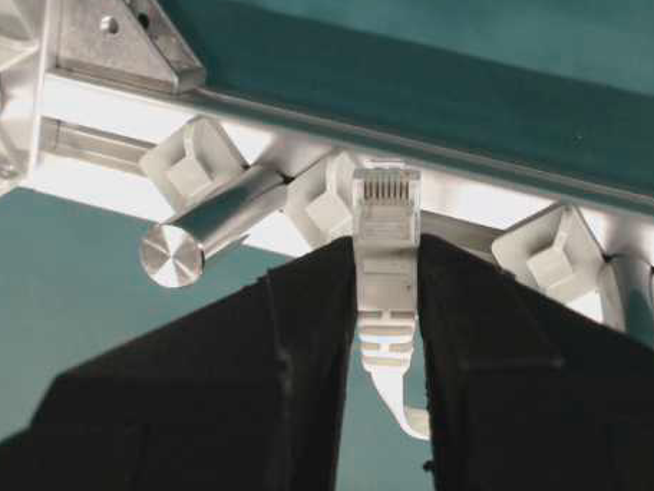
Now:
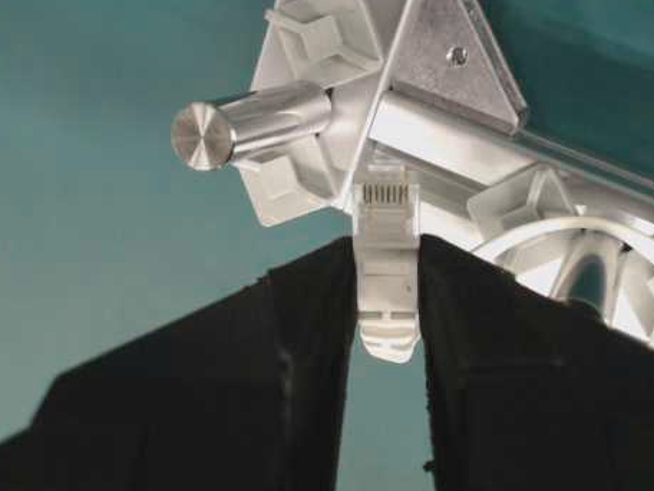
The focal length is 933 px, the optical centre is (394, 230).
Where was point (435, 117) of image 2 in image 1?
[99, 86]
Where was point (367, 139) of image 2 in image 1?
[43, 118]
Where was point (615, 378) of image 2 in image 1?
on the gripper
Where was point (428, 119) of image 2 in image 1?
[93, 90]
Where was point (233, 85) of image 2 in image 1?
out of view
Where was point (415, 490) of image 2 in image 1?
hidden
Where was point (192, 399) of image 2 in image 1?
on the gripper
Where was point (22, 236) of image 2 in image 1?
out of view
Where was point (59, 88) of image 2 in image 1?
out of view
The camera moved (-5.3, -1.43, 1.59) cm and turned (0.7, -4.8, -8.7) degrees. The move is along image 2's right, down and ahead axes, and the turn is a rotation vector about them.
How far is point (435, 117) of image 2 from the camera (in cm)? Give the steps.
Match in image 1: (99, 86)
Lens distortion: small
Corrected for the turn = (99, 86) rotated by (-0.7, 4.8, 8.7) degrees = (207, 64)
Disparity in x = 207 − 435 = -228 px
Pixels from centre = 207 − 394 = -187 px
Depth = (focal length × move right − pixels from centre × move ahead) ÷ disparity = (933 × (-5.3) − (-187) × 1.59) ÷ (-228) = (-4944.9 − (-297.33)) ÷ (-228) = -4647.57 ÷ (-228) = 20.4 cm
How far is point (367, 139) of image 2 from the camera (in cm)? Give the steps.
Match in image 1: (43, 118)
Lens distortion: small
Corrected for the turn = (43, 118) rotated by (-0.7, 4.8, 8.7) degrees = (149, 88)
Disparity in x = 149 − 367 = -218 px
Pixels from centre = 149 − 394 = -245 px
Depth = (focal length × move right − pixels from centre × move ahead) ÷ disparity = (933 × (-5.3) − (-245) × 1.59) ÷ (-218) = (-4944.9 − (-389.55)) ÷ (-218) = -4555.35 ÷ (-218) = 20.9 cm
